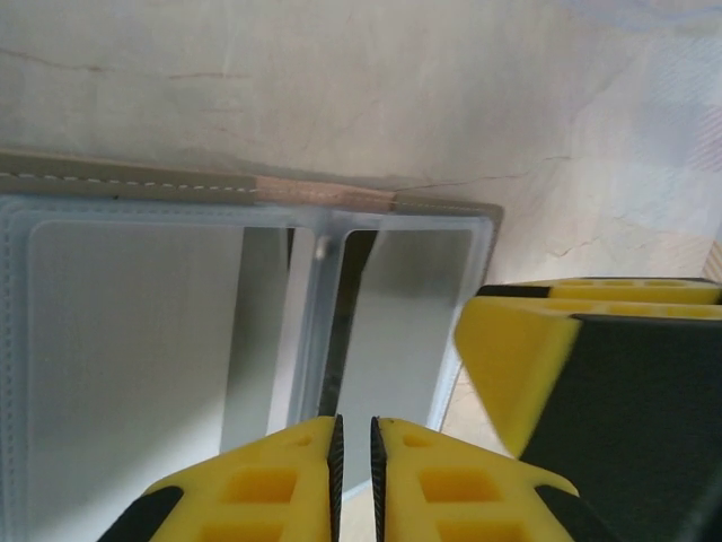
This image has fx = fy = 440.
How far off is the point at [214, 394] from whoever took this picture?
0.109 m.
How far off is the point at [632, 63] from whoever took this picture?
0.215 m.
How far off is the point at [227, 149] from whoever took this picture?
0.092 m.
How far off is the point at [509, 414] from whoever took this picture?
0.101 m.
